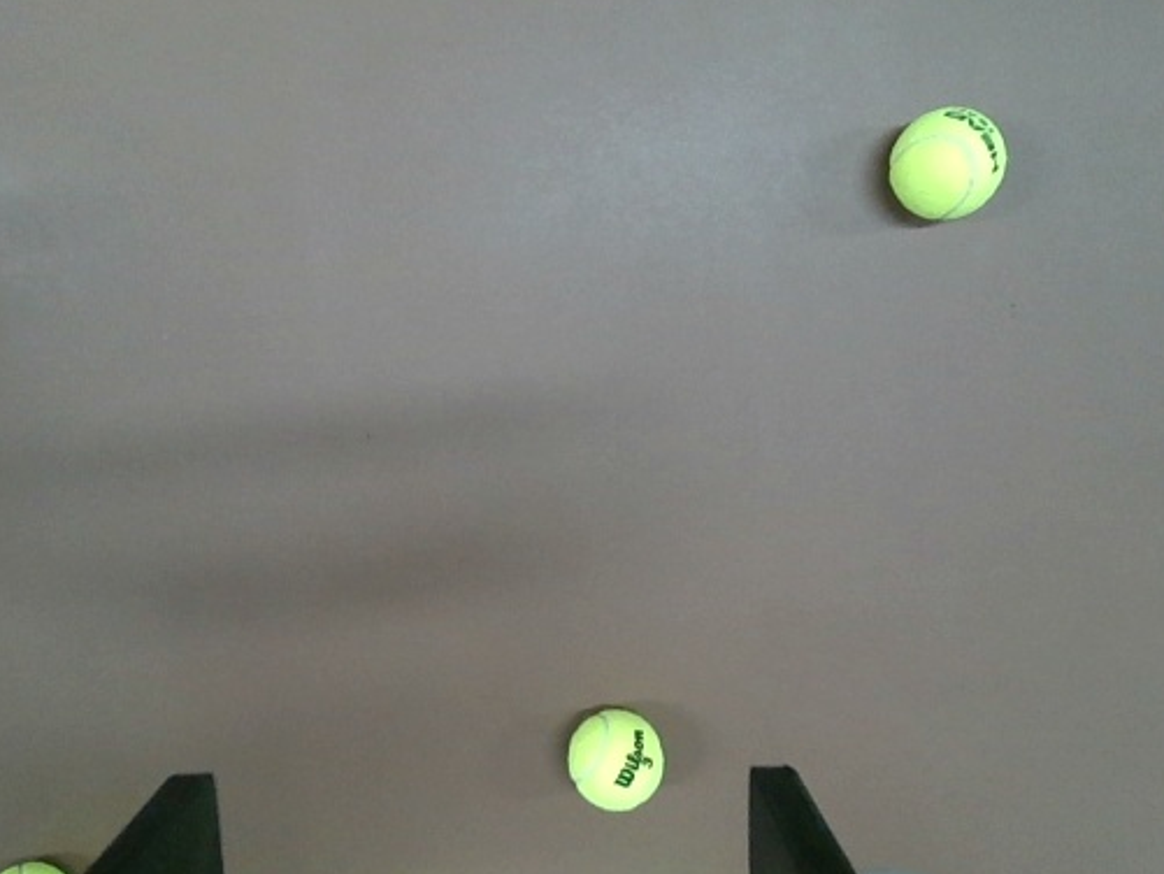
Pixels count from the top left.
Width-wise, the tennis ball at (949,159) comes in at 6.5 centimeters.
